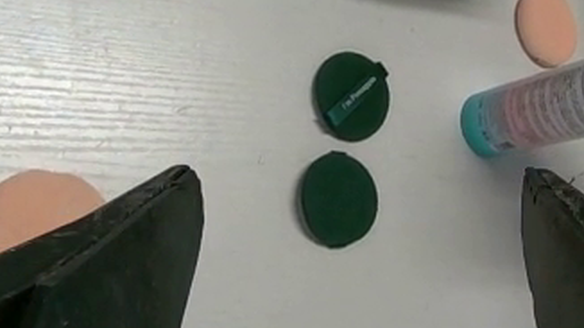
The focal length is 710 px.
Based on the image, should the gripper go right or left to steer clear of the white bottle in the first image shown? left
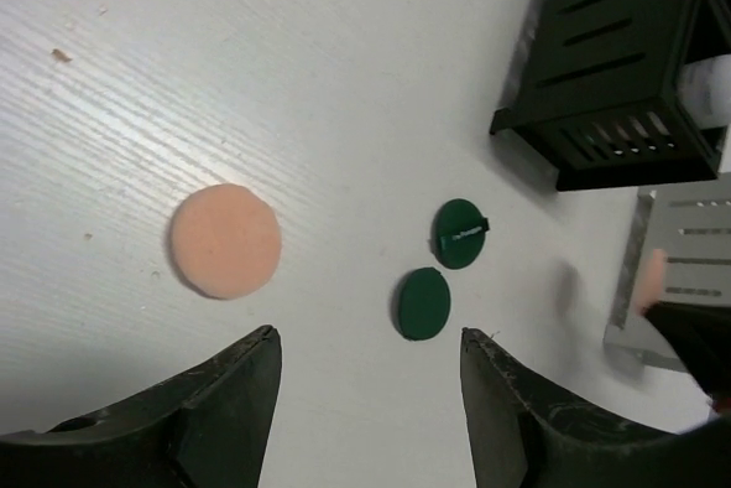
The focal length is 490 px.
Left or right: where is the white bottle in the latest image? right
